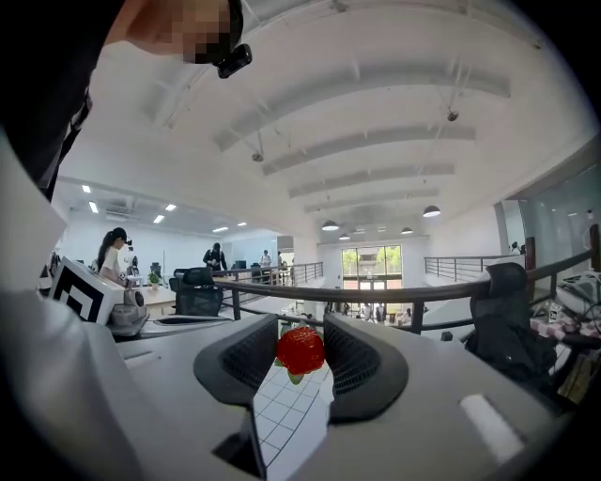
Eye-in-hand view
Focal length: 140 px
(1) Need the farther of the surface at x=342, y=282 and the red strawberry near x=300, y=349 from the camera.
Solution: That would be the surface at x=342, y=282.
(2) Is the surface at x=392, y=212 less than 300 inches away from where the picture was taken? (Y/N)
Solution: Y
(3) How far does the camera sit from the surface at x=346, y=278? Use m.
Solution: 6.103 meters or so.
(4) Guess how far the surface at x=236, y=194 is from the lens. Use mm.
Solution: Approximately 2991 millimeters.
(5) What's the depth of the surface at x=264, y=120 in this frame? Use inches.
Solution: Roughly 75.9 inches from the viewpoint.
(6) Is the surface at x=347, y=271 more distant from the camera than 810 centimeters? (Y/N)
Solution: N
